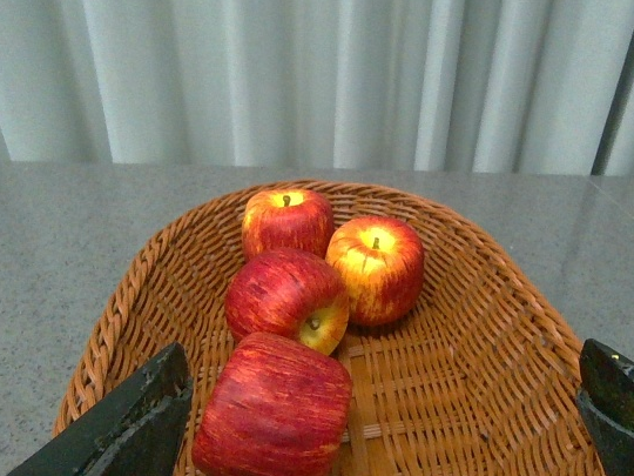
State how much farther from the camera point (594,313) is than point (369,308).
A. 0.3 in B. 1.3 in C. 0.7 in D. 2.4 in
D

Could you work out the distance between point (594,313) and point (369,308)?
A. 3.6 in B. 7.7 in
B

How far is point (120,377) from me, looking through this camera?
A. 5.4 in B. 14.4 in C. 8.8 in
C

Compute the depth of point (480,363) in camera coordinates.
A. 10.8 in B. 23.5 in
A

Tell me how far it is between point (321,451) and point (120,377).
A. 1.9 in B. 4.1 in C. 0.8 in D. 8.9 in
B

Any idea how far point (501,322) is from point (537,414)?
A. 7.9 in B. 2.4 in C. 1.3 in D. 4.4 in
B

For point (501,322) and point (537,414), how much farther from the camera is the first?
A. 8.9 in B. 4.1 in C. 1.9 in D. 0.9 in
C

